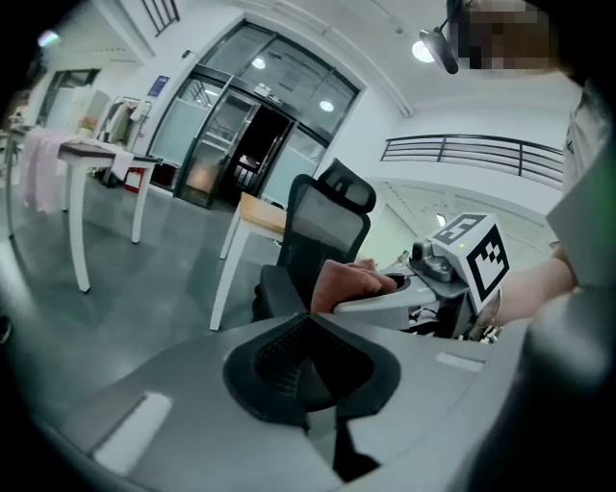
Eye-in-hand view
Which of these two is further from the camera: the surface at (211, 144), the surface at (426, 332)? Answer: The surface at (211, 144).
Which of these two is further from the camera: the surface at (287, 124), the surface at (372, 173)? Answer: The surface at (372, 173).
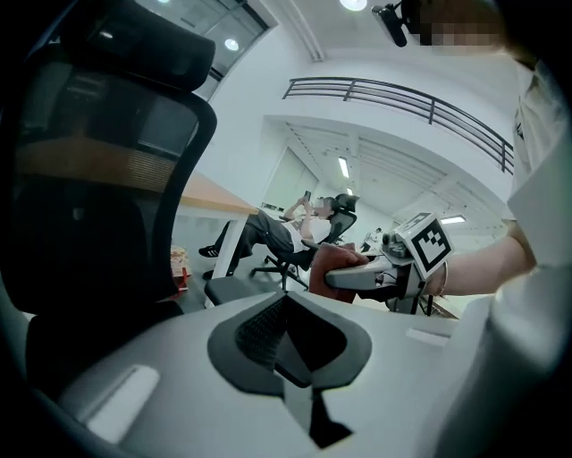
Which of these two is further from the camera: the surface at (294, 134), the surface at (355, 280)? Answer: The surface at (294, 134).
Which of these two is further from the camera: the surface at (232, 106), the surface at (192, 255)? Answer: The surface at (232, 106).
